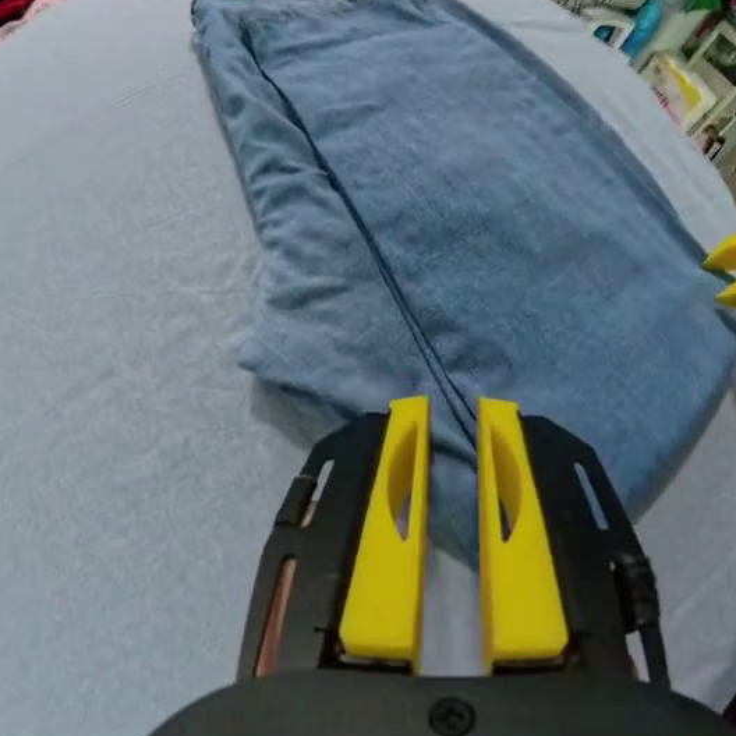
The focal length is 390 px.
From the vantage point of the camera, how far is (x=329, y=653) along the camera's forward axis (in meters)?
0.059

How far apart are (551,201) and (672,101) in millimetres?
1503

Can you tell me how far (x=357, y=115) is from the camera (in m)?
0.269

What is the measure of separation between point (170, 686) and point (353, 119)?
0.389 m

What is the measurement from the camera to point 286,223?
23.0 cm

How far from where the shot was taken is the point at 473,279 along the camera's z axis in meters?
0.236

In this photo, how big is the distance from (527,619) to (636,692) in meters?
0.024

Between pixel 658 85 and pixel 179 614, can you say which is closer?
pixel 179 614

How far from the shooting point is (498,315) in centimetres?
22.7

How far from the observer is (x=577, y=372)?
0.212 m

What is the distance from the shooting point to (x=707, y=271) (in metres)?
0.255

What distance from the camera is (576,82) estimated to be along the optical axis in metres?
0.336

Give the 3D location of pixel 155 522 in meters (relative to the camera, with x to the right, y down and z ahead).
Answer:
(-0.124, 0.082, 0.199)

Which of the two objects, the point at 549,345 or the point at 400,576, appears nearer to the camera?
the point at 400,576

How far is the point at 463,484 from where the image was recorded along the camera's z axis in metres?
0.195

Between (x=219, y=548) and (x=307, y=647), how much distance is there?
0.164 metres

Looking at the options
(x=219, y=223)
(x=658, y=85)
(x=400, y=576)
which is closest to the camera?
(x=400, y=576)

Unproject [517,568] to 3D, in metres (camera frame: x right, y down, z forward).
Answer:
(0.028, 0.039, 0.066)

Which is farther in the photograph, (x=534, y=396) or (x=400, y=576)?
(x=534, y=396)

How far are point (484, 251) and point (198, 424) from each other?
0.204 metres

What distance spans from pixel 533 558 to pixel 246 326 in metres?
0.210

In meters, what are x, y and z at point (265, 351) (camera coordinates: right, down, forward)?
(-0.054, -0.009, 0.207)

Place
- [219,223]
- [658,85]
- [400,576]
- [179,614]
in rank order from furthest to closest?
[658,85] > [219,223] > [179,614] > [400,576]
